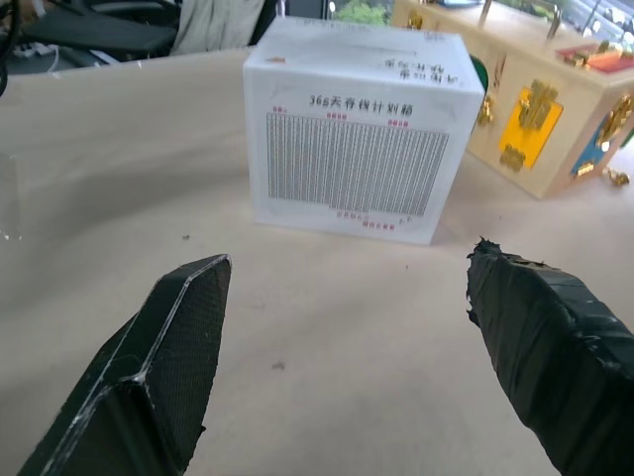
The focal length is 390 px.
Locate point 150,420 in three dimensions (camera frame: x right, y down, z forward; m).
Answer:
(-0.025, 0.029, 0.061)

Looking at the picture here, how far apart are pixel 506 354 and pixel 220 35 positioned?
3.672ft

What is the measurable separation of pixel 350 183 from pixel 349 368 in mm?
142

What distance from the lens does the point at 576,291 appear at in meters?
0.07

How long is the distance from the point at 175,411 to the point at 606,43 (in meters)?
0.52

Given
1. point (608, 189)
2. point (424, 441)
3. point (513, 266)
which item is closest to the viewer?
point (513, 266)

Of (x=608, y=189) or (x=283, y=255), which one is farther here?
(x=608, y=189)

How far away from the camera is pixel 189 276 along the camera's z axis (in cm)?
7.8

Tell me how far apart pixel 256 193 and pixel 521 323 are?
0.28 m

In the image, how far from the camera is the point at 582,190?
16.25 inches

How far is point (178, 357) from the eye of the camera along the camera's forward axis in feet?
0.23

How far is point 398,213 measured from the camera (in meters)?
0.33

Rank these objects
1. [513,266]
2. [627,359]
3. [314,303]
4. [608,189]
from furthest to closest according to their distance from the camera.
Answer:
[608,189] > [314,303] > [513,266] > [627,359]

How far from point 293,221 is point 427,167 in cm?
12.4

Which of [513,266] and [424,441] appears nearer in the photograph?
[513,266]

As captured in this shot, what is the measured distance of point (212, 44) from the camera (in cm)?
101.6

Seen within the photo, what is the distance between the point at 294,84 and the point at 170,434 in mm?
248

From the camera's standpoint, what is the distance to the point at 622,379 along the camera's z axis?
0.06 metres

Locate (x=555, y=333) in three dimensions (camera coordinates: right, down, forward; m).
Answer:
(0.042, 0.017, 0.067)

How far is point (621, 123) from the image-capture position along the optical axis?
372 millimetres

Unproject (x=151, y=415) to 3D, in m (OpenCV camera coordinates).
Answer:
(-0.025, 0.028, 0.060)

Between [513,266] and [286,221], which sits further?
[286,221]

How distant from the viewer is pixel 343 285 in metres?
0.32
